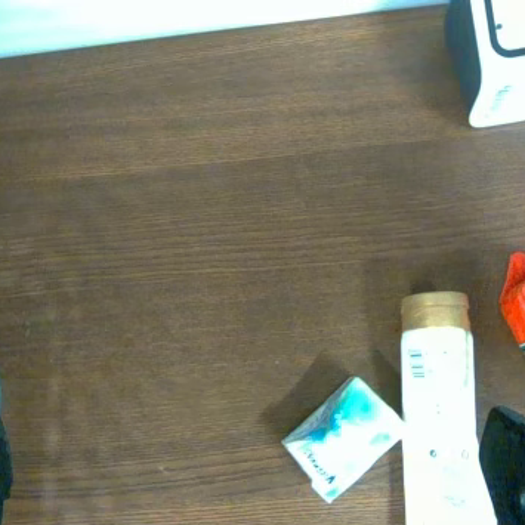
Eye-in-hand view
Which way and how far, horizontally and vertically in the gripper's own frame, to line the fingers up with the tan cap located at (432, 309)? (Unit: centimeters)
Right 13.6 cm, down 11.1 cm
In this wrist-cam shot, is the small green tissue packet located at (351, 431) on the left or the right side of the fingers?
Right
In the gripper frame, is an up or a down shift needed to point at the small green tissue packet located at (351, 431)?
Down
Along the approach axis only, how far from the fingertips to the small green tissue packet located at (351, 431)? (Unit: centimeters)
Around 17.9 cm
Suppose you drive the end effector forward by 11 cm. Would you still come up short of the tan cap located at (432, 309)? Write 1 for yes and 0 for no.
1
